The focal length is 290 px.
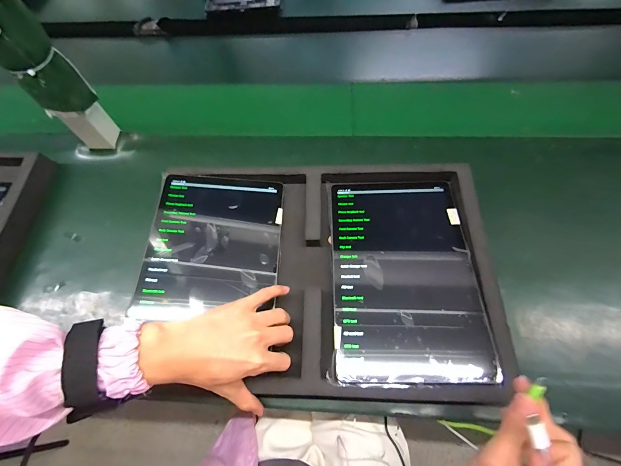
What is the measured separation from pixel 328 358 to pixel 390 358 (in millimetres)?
67

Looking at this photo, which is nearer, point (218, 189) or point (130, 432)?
point (218, 189)

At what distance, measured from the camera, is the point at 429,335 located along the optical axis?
0.31 m

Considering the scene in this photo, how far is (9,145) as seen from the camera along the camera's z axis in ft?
1.78

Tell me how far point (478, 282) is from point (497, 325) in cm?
4.9

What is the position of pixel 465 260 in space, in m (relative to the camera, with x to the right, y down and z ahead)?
(0.187, 0.033, 0.352)

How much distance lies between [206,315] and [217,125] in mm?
354

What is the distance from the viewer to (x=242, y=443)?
461mm

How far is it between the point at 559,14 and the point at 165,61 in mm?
817

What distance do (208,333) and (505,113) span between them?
539 mm

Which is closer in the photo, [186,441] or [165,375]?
[165,375]

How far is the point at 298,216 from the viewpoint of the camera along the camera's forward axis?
417 mm

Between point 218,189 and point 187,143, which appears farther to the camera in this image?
point 187,143

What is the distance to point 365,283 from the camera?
0.35 metres

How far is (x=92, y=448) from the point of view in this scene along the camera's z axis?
3.054 feet

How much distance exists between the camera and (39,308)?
38.9 cm

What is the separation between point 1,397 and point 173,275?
0.590ft

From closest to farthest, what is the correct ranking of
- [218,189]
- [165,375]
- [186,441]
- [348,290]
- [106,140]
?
[165,375] → [348,290] → [218,189] → [106,140] → [186,441]

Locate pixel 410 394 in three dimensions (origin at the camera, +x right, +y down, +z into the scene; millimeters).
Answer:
(101, 164, 297)

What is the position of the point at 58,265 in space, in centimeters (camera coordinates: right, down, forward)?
(-35.9, 4.7, 41.6)

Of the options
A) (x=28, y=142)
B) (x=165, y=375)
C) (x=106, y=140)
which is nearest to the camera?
(x=165, y=375)

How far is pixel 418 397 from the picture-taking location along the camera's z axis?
297 millimetres

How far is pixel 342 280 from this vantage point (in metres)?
0.35
